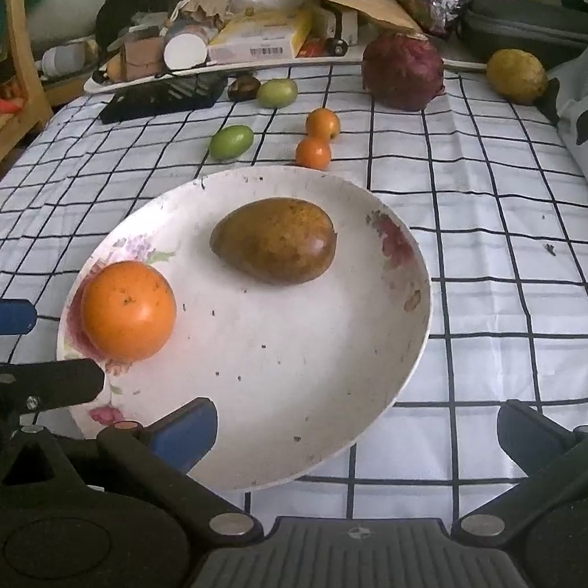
If the brown-green mango and the dark red dragon fruit located at (403, 71) were slid sideways until both sat on one line of sight from the camera, which would be hidden behind the other, the brown-green mango or the dark red dragon fruit located at (403, 71)?
the dark red dragon fruit
To crop the yellow fruit located at (517, 74) out of the photo while keeping the brown-green mango, which edge should you trim from: top or bottom?
top
Nudging the black phone so it sits nearer the image's vertical centre line means moving it which way, right or left?
right
With x increasing rightward, is the step dx from the dark red dragon fruit located at (403, 71) to the image centre positive?
no
To push the black phone off the farther of the photo's left and right edges, which side of it do I poke, left or right?
left
If the yellow fruit located at (517, 74) were slid straight up to the top edge of the photo, would it still be in the right half?
yes
